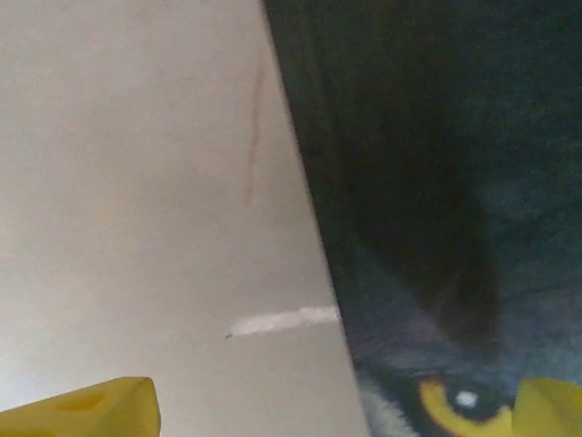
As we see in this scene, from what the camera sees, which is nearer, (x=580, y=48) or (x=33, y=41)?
(x=580, y=48)

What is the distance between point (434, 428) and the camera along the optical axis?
0.357 ft

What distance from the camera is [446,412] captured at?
10.6 cm

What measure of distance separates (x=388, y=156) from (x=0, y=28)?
3.42 inches

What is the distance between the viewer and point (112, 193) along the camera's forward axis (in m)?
0.122

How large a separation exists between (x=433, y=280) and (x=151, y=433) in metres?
0.058

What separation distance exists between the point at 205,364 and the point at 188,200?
0.146ft

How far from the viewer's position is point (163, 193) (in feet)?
0.383

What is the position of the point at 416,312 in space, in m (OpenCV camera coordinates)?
(0.024, 0.018, 0.098)

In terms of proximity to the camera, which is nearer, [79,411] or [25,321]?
[79,411]

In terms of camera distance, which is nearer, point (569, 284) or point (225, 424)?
point (569, 284)

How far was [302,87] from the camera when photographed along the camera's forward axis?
0.302ft

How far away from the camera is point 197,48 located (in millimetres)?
100

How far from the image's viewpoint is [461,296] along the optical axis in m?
0.095

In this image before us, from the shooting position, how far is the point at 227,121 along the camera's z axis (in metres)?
0.104

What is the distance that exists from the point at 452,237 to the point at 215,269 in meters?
0.055

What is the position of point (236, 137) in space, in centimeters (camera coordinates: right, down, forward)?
(-1.1, -1.6, 10.5)
